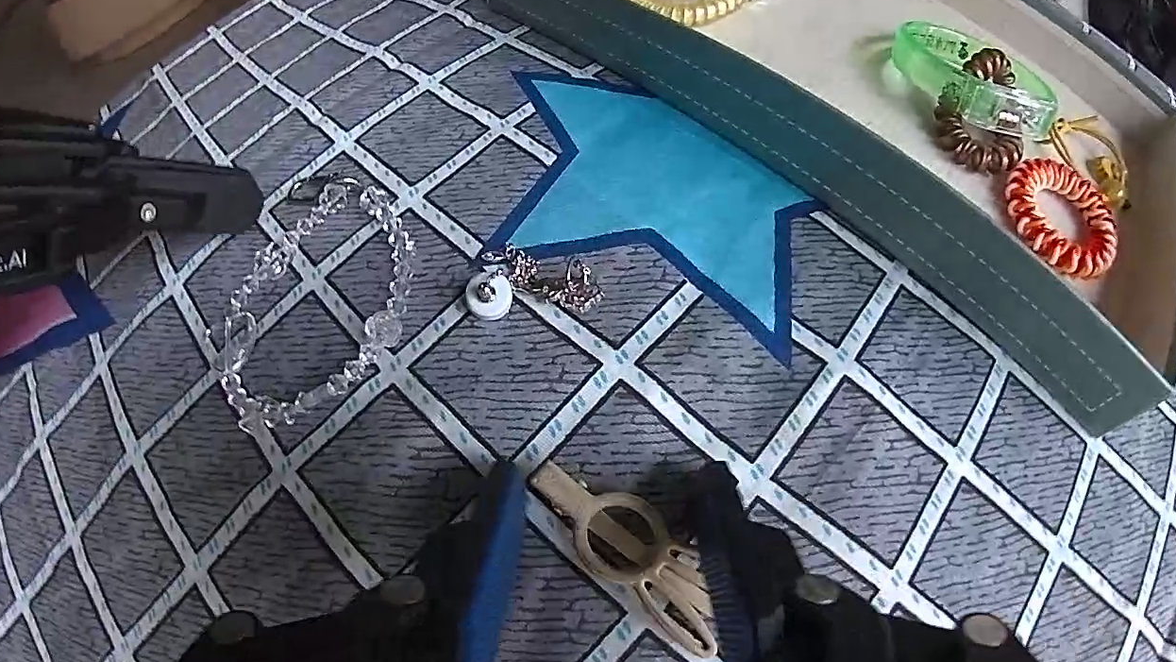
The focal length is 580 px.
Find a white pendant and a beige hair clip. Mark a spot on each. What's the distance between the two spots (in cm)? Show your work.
White pendant: pixel (490, 296), depth ≈ 14.6 cm
Beige hair clip: pixel (631, 546), depth ≈ 12.1 cm
Gap across the image ≈ 6.6 cm
Depth gap = 14.6 - 12.1 = 2.5 cm
Total distance = sqrt(gap across the image^2 + depth gap^2) = sqrt(6.6^2 + 2.5^2) = 7.1 cm
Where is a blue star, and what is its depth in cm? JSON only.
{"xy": [649, 191], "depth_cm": 17.2}
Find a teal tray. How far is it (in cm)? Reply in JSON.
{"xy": [811, 155], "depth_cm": 15.9}
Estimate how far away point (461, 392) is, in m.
0.141
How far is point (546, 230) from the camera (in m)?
0.166
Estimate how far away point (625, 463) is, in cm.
13.3
